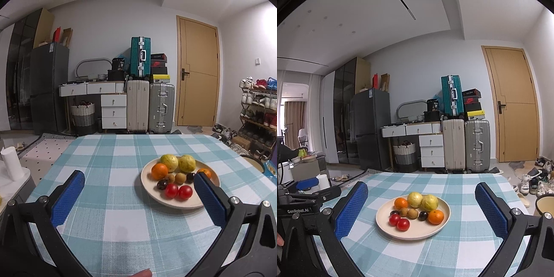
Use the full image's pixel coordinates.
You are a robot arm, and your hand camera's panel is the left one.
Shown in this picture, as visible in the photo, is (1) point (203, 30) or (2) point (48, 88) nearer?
(2) point (48, 88)

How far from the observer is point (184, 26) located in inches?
64.34

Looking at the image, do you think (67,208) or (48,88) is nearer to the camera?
(67,208)

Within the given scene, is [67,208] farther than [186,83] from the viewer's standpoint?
No

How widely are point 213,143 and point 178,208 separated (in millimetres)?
440

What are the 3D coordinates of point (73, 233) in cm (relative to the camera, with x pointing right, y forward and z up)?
(-11.3, 16.4, -16.9)

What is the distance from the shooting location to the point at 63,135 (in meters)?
1.71

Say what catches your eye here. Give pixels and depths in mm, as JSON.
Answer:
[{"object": "checked tablecloth", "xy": [108, 162], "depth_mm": 397}]

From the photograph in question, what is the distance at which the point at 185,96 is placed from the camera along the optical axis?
216.1 cm

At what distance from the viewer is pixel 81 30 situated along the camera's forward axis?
1.54 m

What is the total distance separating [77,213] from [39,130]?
6.866 feet

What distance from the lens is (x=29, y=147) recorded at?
130.0 centimetres

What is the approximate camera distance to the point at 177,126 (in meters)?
2.30

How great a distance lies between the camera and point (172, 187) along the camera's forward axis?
0.26 m

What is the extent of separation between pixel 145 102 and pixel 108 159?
4.570ft

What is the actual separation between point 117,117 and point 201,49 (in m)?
1.97

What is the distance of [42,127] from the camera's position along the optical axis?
65.25 inches

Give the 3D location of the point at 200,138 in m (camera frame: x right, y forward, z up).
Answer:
(0.305, 0.600, 0.000)
